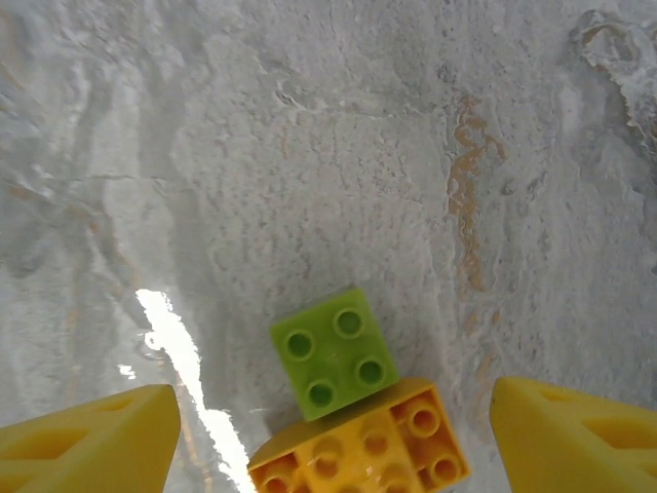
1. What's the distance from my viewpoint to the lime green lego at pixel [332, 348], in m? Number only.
0.122
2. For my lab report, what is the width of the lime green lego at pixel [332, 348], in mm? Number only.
31
